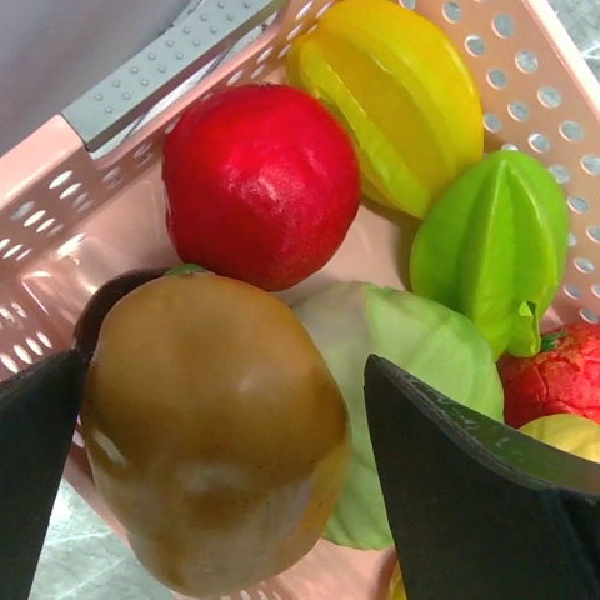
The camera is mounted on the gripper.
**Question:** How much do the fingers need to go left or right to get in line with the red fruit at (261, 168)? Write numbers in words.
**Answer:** Right: one centimetre.

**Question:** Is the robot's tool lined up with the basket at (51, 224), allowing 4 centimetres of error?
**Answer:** Nope.

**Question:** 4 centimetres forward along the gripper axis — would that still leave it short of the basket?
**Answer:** Yep.

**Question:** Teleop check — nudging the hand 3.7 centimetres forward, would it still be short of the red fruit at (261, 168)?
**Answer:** Yep.

